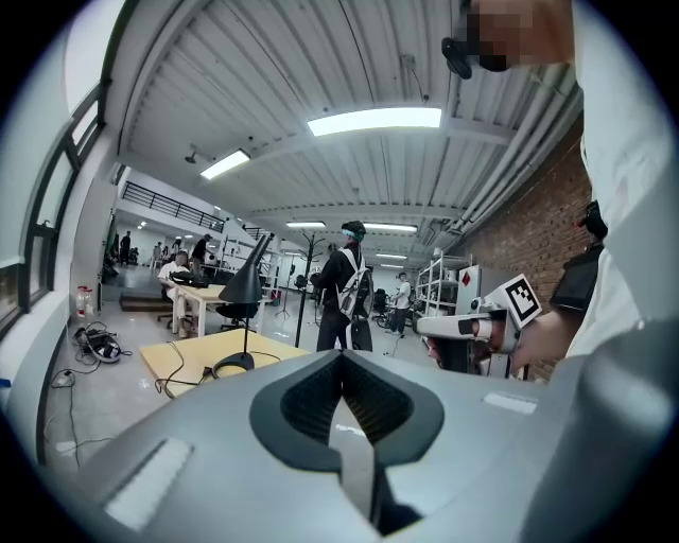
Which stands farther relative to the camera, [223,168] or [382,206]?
[382,206]

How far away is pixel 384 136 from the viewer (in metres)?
1.55

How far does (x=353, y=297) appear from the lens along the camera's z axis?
1.35 metres

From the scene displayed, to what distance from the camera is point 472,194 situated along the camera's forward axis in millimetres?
2106

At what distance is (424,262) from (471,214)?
282.3 centimetres

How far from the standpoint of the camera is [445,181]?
2053 millimetres

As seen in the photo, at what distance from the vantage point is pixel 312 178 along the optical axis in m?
2.67

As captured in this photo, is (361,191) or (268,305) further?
(268,305)

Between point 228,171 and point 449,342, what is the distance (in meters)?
3.42

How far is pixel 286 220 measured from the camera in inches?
179.03

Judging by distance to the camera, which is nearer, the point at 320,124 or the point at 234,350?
the point at 234,350

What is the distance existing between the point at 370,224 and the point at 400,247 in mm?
1986

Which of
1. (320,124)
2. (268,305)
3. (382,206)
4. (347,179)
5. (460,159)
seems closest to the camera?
(320,124)

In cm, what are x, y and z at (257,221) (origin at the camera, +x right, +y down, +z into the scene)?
(-255.8, -160.9, 462.0)

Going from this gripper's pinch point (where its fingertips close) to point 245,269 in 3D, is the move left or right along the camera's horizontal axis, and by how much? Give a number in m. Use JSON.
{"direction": "left", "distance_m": 0.320}

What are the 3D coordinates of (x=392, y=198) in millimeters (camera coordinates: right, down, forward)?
(1078, -1463, 2940)

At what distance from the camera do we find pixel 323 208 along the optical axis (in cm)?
370.8

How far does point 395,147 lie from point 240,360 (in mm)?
2543

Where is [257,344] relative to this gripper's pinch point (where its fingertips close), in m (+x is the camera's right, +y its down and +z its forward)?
(-0.435, 0.331, 0.641)

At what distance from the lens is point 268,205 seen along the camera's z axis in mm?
3950

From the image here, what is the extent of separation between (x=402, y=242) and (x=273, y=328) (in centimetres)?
447.8

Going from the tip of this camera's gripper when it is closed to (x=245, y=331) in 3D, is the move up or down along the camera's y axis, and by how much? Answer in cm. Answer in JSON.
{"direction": "down", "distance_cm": 18.7}

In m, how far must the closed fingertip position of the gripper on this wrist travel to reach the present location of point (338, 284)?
1.25

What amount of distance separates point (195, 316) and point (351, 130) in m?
3.27

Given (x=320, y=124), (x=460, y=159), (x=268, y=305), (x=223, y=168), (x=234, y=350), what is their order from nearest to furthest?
(x=234, y=350)
(x=320, y=124)
(x=460, y=159)
(x=223, y=168)
(x=268, y=305)

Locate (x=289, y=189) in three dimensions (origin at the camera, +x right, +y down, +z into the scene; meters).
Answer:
(-1.041, -1.760, 3.099)

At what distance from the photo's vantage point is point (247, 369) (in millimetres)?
492
